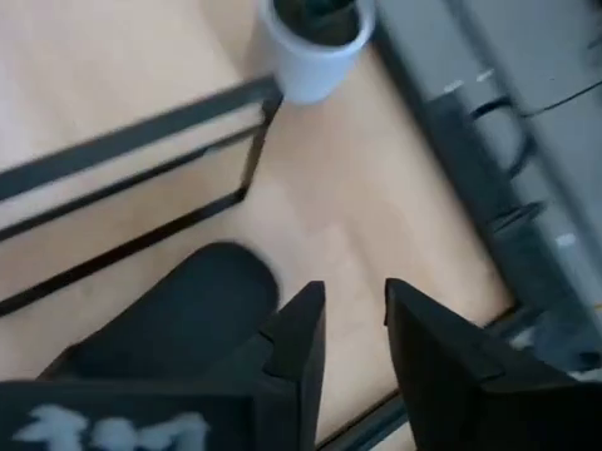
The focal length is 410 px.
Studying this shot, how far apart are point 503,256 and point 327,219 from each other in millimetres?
176

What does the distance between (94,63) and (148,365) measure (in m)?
0.25

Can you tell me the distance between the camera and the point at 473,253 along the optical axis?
15.31 inches

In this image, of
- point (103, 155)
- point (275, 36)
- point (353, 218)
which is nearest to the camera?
point (103, 155)

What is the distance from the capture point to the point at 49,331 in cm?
29.8

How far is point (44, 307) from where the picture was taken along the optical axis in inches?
11.83

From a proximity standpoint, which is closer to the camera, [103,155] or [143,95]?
[103,155]

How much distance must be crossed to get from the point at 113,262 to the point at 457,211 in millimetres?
314

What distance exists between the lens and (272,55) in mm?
335

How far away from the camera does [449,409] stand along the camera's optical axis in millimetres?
65

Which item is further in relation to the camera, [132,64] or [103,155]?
[132,64]

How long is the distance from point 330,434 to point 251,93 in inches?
10.71

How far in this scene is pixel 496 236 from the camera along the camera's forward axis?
1.258 ft

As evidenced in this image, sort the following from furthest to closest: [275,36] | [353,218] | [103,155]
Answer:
[353,218] → [275,36] → [103,155]

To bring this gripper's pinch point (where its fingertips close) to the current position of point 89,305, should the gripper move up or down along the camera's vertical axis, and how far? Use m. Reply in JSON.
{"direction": "down", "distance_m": 0.041}

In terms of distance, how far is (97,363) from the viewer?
0.28m

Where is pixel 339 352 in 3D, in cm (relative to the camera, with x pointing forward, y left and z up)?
(34.2, -3.3, -10.9)

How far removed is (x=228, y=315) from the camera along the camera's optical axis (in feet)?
1.03

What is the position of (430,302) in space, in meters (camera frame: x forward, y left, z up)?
(0.087, -0.028, -0.017)

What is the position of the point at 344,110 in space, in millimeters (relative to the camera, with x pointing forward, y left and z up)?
(390, -42, 111)

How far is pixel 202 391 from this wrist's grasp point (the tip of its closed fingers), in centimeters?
7.8

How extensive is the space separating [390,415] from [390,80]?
317 millimetres

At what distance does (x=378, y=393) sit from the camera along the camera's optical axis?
0.34 m

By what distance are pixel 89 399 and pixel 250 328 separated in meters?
0.29

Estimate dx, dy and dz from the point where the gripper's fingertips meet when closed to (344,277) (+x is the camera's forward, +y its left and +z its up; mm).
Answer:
(248, -24, -27)

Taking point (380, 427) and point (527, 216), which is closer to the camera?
point (380, 427)

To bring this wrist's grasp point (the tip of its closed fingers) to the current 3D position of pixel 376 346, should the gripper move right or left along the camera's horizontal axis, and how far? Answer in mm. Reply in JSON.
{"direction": "right", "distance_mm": 52}
